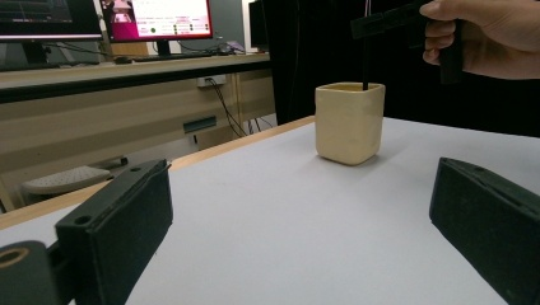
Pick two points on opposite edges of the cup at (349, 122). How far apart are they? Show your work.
Real size ≈ 9.5 cm
Edge pixels: (314, 121), (381, 124)
Size in the image = √((381 − 314)² + (124 − 121)²) = 67 px
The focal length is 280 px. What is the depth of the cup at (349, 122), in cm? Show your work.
Distance from the camera = focal length × real size ÷ size in the image = 280 × 9.5 ÷ 67 = 39.7 cm
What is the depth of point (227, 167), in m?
0.431
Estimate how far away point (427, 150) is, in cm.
44.5
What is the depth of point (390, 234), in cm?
26.1
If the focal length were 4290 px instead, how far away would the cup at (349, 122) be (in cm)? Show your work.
Distance from the camera = focal length × real size ÷ size in the image = 4290 × 9.5 ÷ 67 = 608.3 cm
